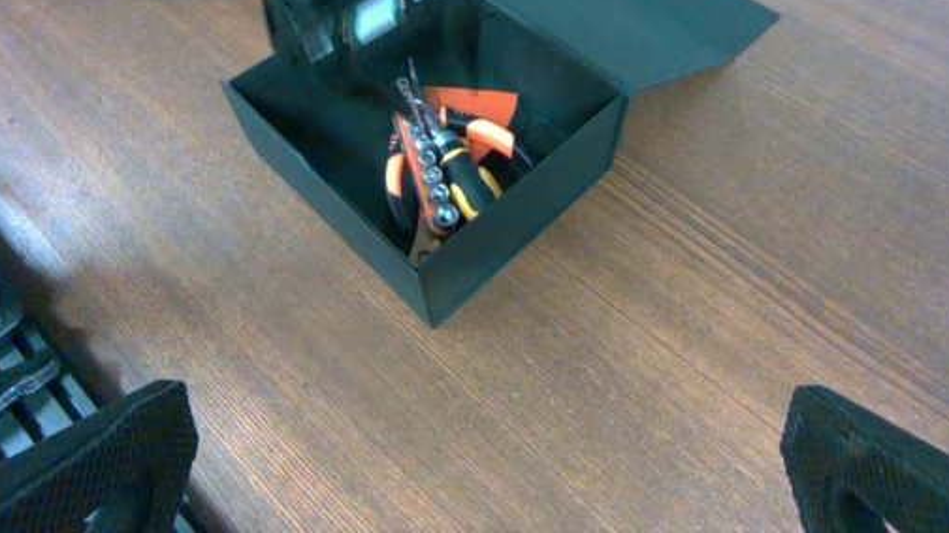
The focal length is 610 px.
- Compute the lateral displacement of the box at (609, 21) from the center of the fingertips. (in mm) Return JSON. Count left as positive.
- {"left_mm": -94}
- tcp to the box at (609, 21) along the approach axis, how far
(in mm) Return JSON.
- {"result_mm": 431}
